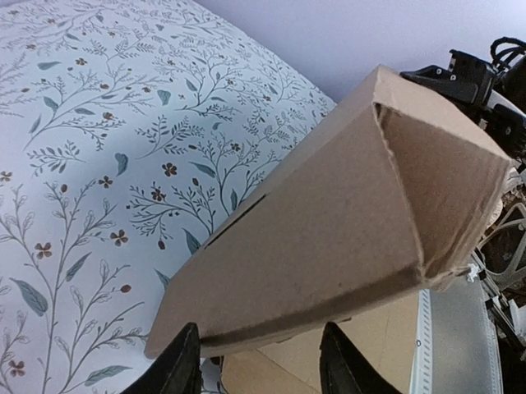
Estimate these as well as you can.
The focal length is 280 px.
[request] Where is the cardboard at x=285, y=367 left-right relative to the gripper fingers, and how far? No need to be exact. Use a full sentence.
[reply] The lateral move that lines the hand up with the cardboard at x=285, y=367 is 2 cm right.
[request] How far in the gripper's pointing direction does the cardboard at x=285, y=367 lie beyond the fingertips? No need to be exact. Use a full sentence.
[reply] Along the tool axis, the cardboard at x=285, y=367 sits beyond the tool tip by 6 cm.
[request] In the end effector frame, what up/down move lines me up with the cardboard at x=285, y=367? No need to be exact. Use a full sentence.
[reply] In the tool frame, the up-or-down offset from the tool line to the cardboard at x=285, y=367 is 13 cm down.
